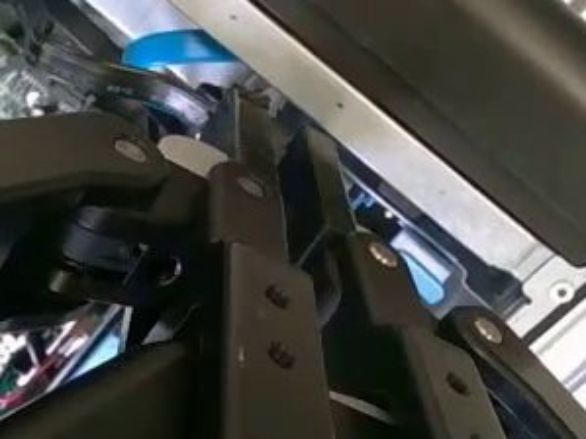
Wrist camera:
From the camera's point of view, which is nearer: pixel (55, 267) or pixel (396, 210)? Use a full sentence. Of pixel (55, 267) and pixel (396, 210), the shallower in depth is pixel (55, 267).
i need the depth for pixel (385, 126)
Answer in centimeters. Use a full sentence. Along the camera's viewing axis, pixel (385, 126) is 15.9 centimeters out.
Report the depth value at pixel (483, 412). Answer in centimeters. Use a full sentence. Pixel (483, 412) sits 9.7 centimeters from the camera.
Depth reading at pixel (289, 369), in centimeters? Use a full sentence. The range from the camera to pixel (289, 369) is 8.6 centimeters.
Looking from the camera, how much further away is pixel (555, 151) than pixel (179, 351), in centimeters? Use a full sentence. From the viewpoint, pixel (555, 151) is farther than pixel (179, 351) by approximately 6.6 centimeters.
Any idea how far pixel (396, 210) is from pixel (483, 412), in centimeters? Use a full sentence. The distance of pixel (396, 210) from pixel (483, 412) is about 8.6 centimeters.
